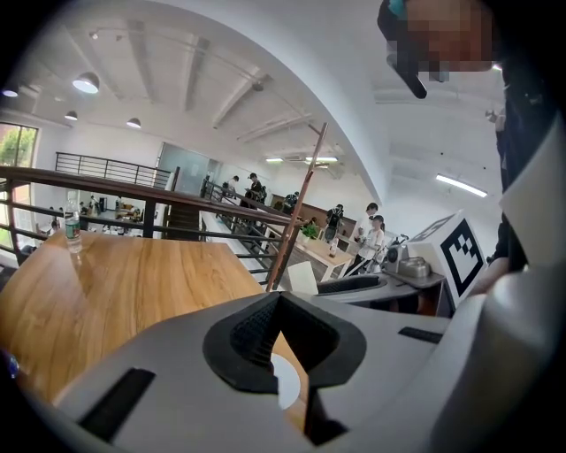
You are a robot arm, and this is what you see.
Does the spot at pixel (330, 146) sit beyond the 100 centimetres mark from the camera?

yep

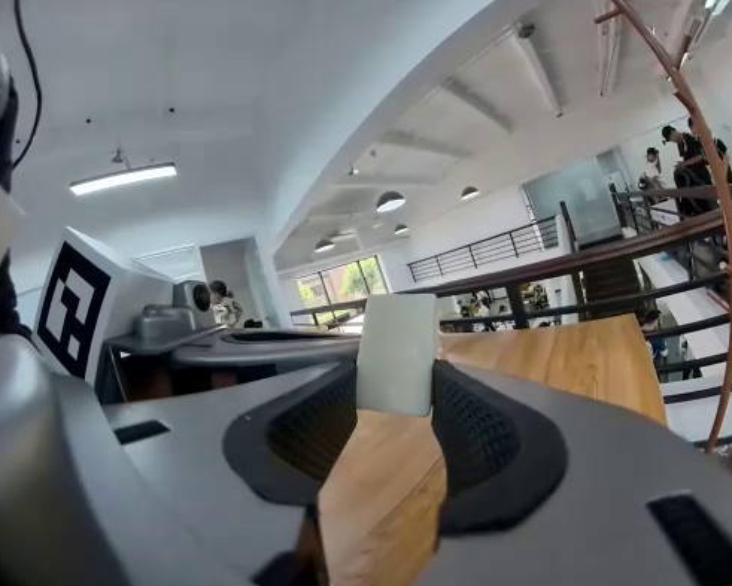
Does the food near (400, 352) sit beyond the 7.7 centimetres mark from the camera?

yep

